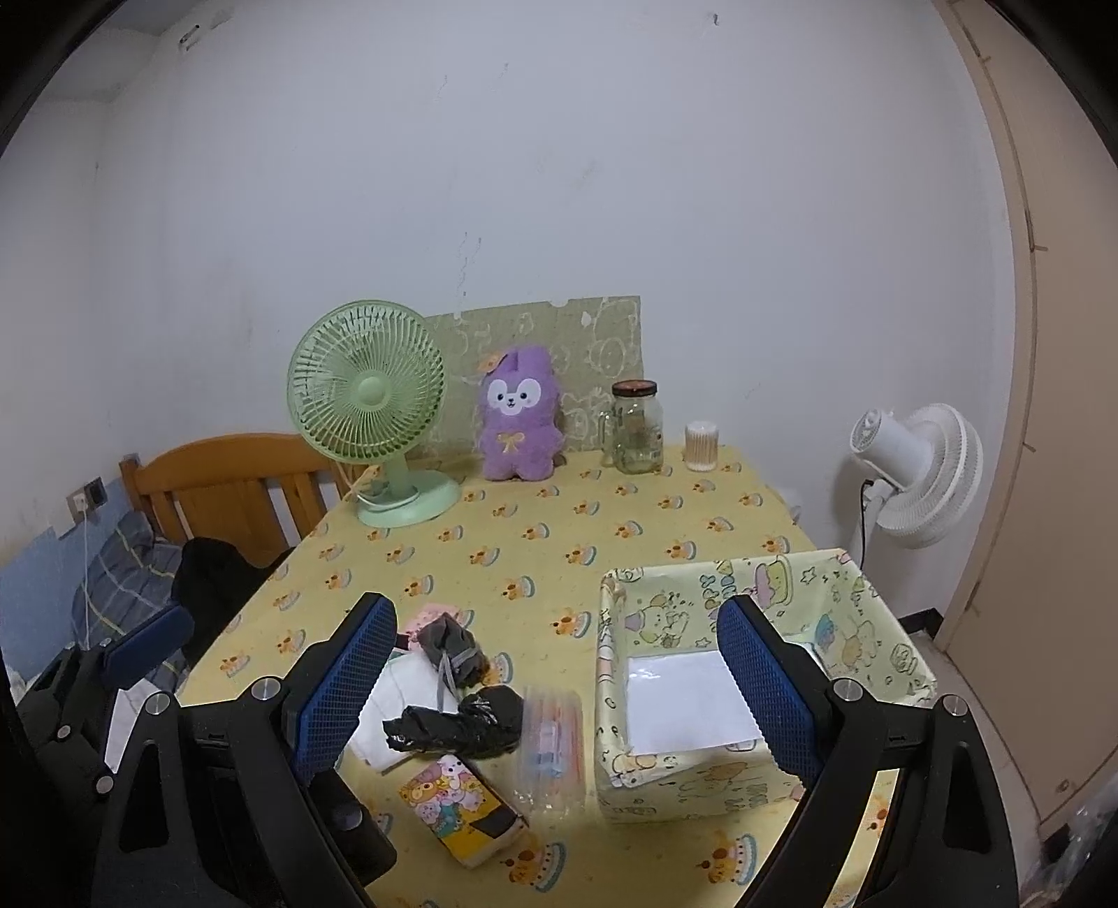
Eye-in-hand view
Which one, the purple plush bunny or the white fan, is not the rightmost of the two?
the purple plush bunny
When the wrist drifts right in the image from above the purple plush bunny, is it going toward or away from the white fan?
toward
